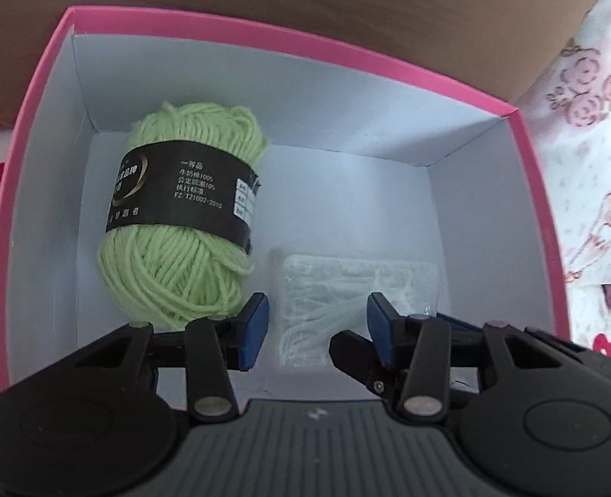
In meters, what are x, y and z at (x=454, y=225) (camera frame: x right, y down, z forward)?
(0.124, -0.018, 0.281)

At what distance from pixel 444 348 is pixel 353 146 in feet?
0.69

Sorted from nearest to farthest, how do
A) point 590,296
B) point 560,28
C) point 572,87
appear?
point 560,28
point 572,87
point 590,296

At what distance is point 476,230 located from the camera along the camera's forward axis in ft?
0.85

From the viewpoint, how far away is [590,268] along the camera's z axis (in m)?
0.35

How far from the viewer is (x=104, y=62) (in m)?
0.14

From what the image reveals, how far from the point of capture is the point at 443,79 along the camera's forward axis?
184mm

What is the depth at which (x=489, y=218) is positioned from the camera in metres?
0.25

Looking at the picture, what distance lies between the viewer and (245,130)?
0.18 metres

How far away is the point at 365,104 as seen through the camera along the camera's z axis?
0.21 meters

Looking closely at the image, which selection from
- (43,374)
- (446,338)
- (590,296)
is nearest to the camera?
(43,374)

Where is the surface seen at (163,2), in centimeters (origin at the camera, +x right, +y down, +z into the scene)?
(-6.4, -10.6, 12.1)

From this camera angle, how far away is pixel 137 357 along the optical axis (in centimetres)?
7.5

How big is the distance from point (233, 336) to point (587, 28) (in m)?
0.33

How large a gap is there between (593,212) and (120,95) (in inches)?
16.28

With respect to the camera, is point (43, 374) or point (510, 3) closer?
point (43, 374)

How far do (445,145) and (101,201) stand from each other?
0.26 meters

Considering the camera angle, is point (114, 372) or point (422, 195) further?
point (422, 195)

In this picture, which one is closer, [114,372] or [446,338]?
[114,372]

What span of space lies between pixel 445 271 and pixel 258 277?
6.32 inches

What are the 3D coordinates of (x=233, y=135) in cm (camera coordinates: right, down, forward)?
(-3.6, -5.6, 17.0)

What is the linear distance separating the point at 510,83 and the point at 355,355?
0.22m

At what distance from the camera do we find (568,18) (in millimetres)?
159
